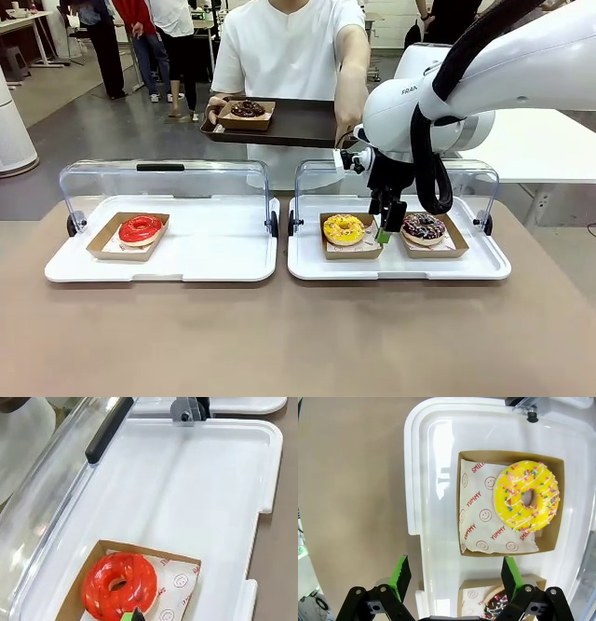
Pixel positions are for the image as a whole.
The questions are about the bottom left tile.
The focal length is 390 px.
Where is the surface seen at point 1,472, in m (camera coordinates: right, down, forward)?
(-0.326, -0.076, 0.817)

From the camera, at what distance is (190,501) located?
1.773ft

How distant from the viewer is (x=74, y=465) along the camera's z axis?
34.9 cm

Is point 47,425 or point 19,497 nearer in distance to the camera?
point 19,497

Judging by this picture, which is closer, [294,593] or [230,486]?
[294,593]

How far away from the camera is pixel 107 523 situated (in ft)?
1.815

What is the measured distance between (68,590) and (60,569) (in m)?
0.036

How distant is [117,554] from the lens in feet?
1.548

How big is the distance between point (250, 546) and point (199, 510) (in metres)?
0.100

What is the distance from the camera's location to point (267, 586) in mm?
431

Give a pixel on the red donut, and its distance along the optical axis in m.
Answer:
(120, 587), 0.449 m

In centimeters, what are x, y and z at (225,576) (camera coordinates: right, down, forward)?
(8.9, 8.0, 45.0)

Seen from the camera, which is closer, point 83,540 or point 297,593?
point 297,593

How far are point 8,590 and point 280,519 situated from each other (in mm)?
343

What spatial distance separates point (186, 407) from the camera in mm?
590

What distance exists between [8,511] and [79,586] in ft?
0.478

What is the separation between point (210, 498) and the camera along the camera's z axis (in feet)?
1.747

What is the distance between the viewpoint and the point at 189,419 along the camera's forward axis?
0.607 metres
